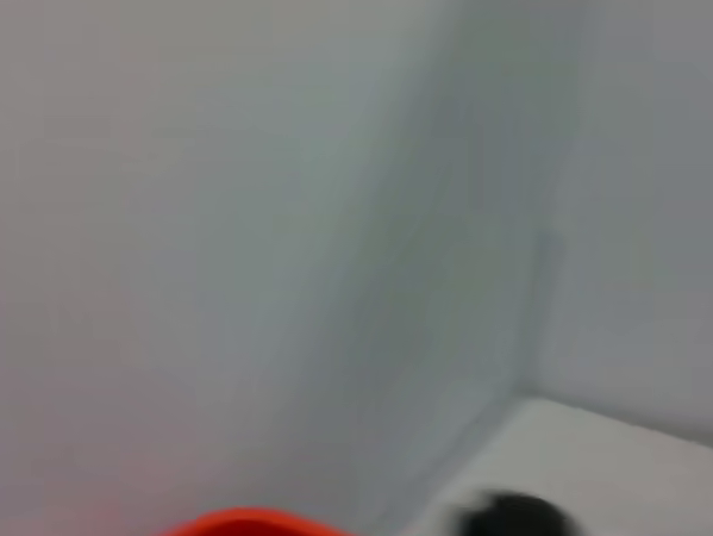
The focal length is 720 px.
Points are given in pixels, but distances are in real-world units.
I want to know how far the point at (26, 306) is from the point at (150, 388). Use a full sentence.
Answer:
A straight line from the point at (26, 306) to the point at (150, 388) would be 8.1 cm long.
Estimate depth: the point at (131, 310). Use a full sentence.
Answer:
From where the picture was taken, the point at (131, 310) is about 33.4 cm away.
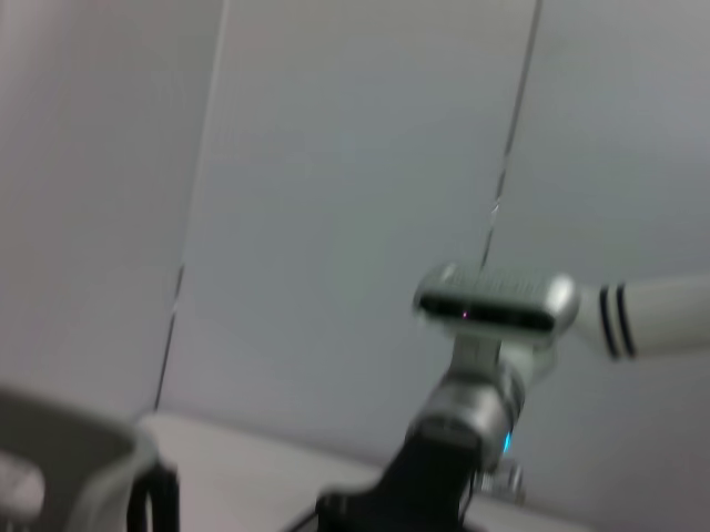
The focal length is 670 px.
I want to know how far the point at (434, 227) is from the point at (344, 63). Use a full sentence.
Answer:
A straight line from the point at (434, 227) to the point at (344, 63) would be 23.0 cm long.
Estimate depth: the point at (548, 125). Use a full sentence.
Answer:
From where the picture was taken, the point at (548, 125) is about 80.7 cm away.
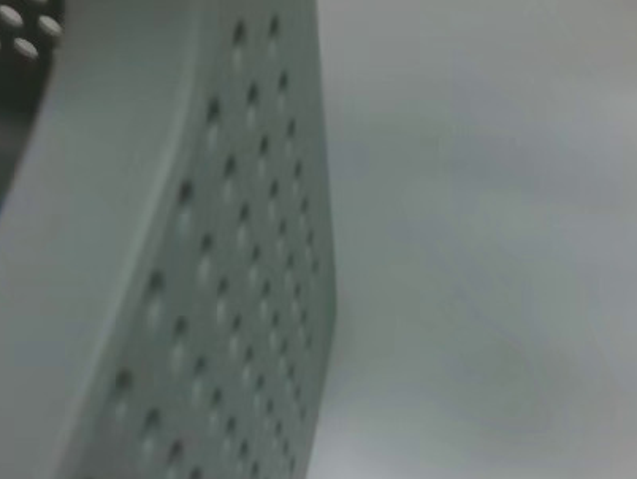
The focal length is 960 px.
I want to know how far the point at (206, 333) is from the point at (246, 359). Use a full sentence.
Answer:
A straight line from the point at (206, 333) to the point at (246, 359) would be 2.4 cm long.
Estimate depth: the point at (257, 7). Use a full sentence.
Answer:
From where the picture was taken, the point at (257, 7) is about 10.8 cm away.
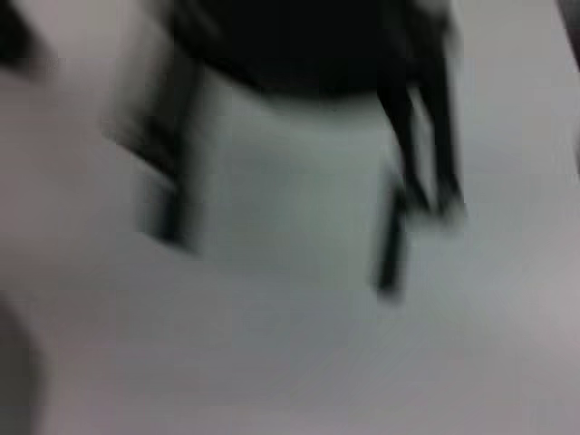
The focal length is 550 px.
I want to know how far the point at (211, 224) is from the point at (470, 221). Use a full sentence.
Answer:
A straight line from the point at (211, 224) to the point at (470, 221) would be 16.2 cm long.
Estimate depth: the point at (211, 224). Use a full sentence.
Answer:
From where the picture was taken, the point at (211, 224) is about 33.2 cm away.
